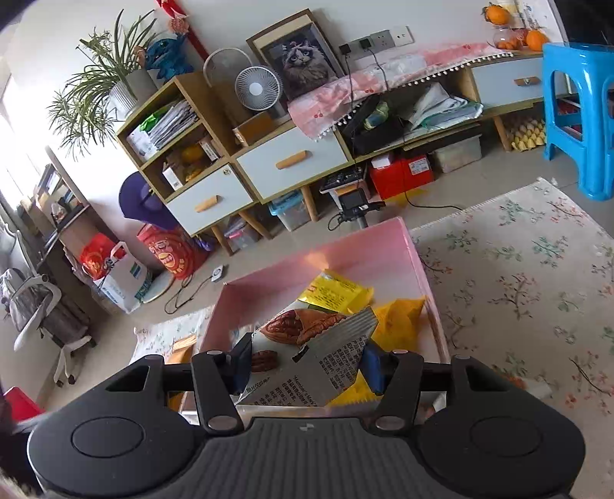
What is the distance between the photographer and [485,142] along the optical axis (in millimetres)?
940

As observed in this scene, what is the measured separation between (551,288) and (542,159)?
0.95 metres

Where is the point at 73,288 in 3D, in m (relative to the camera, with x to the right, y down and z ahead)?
(-1.809, 0.127, 1.641)

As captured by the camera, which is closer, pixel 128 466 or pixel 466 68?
pixel 128 466

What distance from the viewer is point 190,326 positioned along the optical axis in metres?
0.44

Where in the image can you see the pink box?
(416, 264)

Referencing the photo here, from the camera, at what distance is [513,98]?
2.249 ft

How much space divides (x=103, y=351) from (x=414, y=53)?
7.195 ft

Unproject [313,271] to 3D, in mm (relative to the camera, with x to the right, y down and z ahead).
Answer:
(6, 0, 358)

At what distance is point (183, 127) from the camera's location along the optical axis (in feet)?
2.88

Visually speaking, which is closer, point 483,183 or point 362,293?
point 362,293

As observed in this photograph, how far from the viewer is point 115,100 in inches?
32.36

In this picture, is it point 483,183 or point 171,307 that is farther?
point 171,307

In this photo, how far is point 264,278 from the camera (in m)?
0.37

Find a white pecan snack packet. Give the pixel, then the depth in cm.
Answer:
(311, 353), 11.5 cm

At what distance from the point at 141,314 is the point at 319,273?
4.837 ft

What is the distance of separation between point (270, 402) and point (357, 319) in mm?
52

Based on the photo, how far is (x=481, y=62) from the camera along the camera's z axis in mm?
633

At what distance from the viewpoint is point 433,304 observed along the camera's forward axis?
0.665ft
